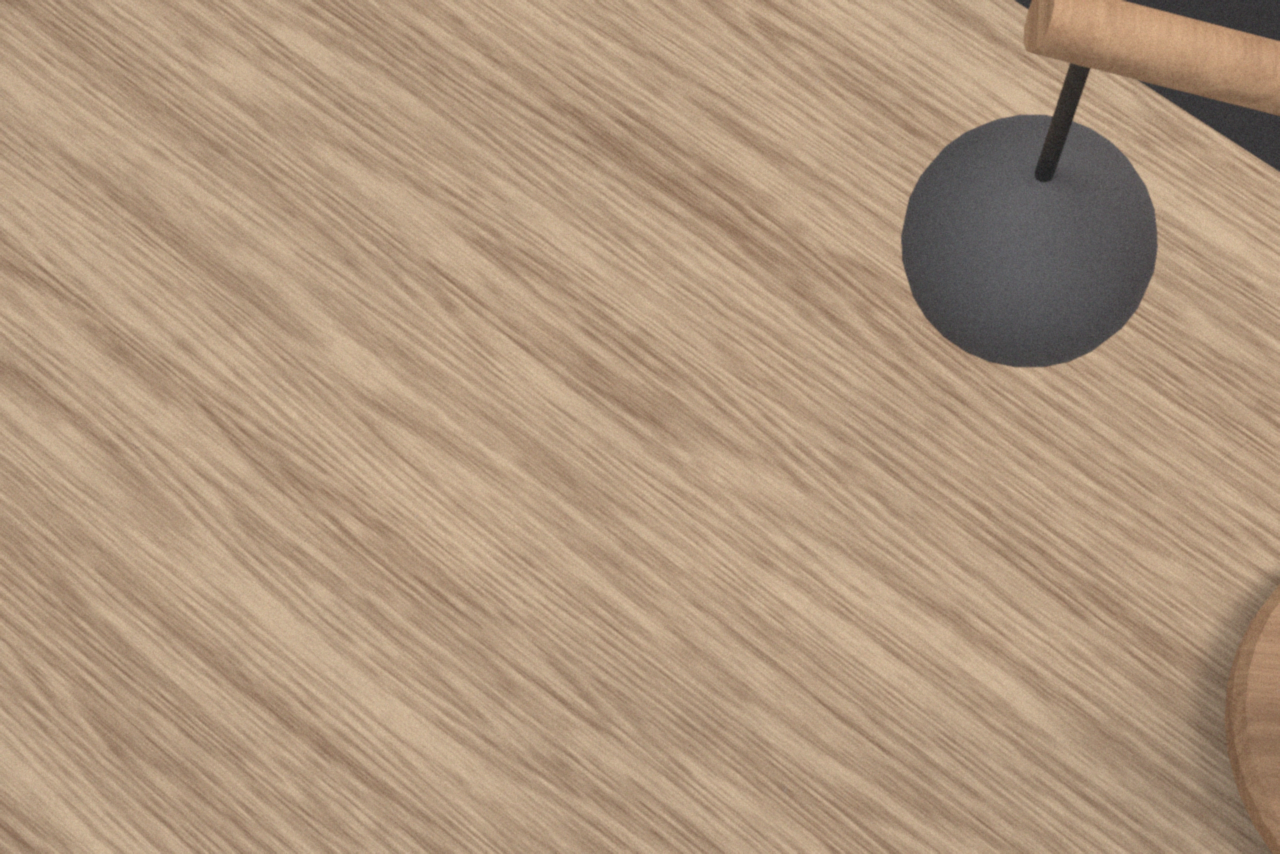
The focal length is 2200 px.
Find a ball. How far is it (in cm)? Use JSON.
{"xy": [1028, 243], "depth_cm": 35.1}
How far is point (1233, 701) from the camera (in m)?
0.594
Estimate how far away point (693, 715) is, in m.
0.604
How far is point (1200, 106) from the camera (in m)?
1.428
